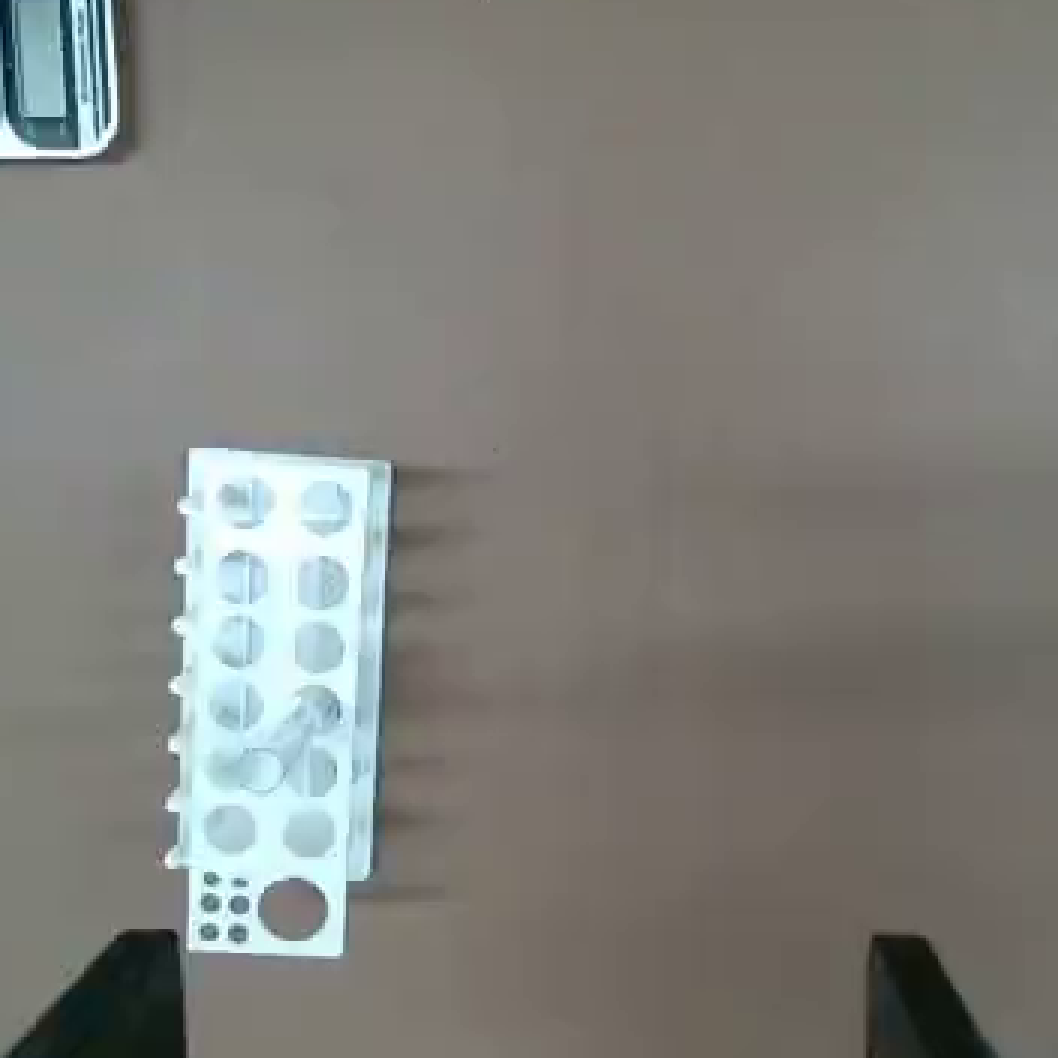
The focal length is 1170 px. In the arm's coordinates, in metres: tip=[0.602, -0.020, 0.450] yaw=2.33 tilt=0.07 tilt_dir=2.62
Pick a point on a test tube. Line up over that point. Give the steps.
Test tube: at (281, 746)
Going straight down, the gripper lands at: (531, 579)
Gap right in the picture ≈ -0.109 m
Gap up in the picture ≈ -0.062 m
Picture right, in the arm's axes = (cos(yaw), sin(yaw)) = (cos(2.33), sin(2.33)) = (-0.688, 0.725)
Picture up, in the arm's axes = (-sin(yaw), cos(yaw)) = (-0.725, -0.688)
Move = gap right · picture right + gap up · picture up = -0.109 · (-0.688, 0.725) + (-0.062) · (-0.725, -0.688) = (0.120, -0.036) m
Target = tip + move = (0.602, -0.020) + (0.120, -0.036) = (0.722, -0.056) m
Distance to move = √(0.120² + (-0.036)²) = 0.125 m
Lined up before moving (within 0.02 m)? 0.125 ≥ 0.02, so no
